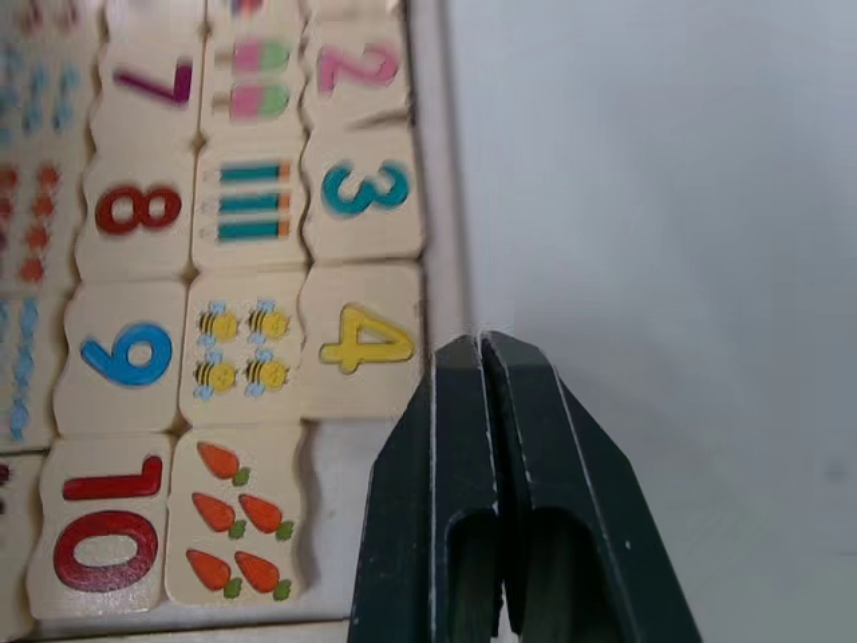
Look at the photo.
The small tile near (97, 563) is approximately 2.6 cm in width.
